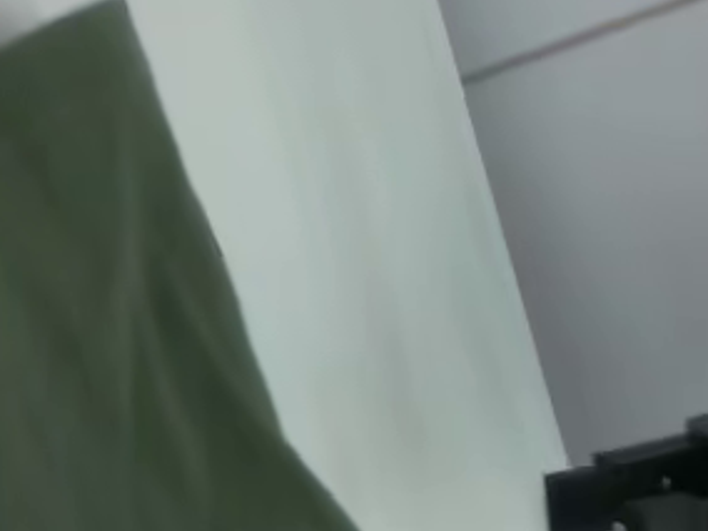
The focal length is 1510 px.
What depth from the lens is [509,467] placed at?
2.233ft

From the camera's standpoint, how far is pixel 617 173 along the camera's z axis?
2.616 feet

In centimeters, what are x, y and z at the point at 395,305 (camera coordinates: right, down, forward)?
(1.6, 1.6, 59.5)

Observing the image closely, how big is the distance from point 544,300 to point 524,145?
0.081 metres

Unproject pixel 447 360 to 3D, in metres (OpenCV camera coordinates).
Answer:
(0.039, 0.040, 0.639)

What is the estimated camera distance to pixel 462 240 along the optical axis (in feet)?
2.330

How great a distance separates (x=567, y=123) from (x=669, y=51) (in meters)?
0.059

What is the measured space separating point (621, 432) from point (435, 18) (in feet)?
0.766

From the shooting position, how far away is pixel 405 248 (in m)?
0.626

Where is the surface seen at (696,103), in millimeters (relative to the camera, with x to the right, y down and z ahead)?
(166, -78, 782)

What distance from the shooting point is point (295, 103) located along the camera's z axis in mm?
553

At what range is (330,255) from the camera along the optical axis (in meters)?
0.542

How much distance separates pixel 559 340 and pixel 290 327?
347mm

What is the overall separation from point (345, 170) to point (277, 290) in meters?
0.109

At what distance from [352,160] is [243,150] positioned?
10.7 cm

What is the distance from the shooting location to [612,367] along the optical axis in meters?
0.805

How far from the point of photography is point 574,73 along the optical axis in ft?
2.623

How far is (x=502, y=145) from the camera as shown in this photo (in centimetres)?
81.5
